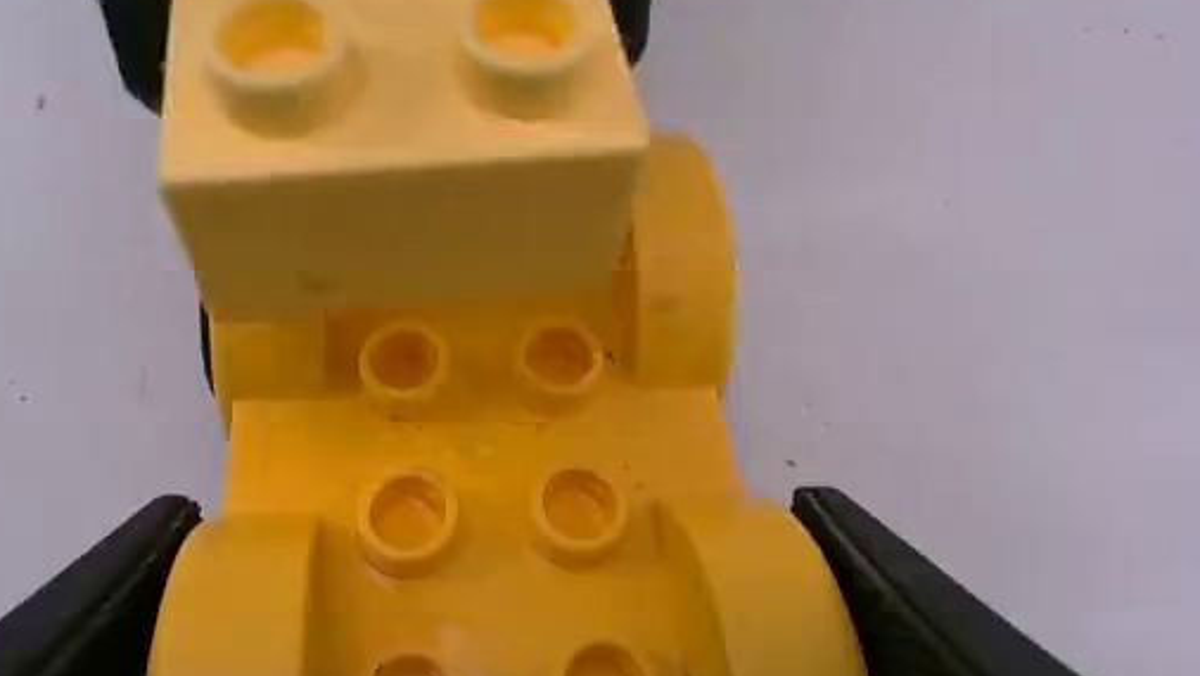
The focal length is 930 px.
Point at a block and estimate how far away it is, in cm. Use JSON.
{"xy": [406, 124], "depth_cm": 6.2}
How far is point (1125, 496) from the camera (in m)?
0.115
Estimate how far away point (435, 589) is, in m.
0.085
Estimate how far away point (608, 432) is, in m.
0.095
